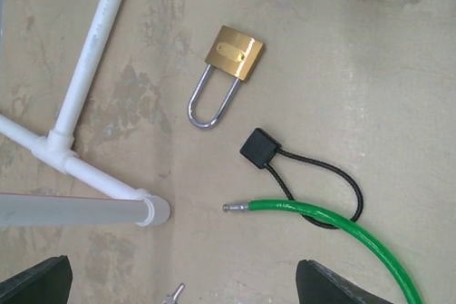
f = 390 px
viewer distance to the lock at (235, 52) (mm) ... 429
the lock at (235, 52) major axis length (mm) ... 115
